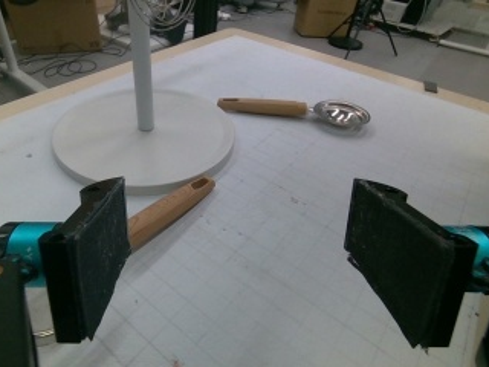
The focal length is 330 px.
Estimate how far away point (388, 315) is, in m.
0.24
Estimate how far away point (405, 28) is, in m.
2.95
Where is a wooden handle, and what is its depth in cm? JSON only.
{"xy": [148, 222], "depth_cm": 26.6}
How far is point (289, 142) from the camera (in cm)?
40.4
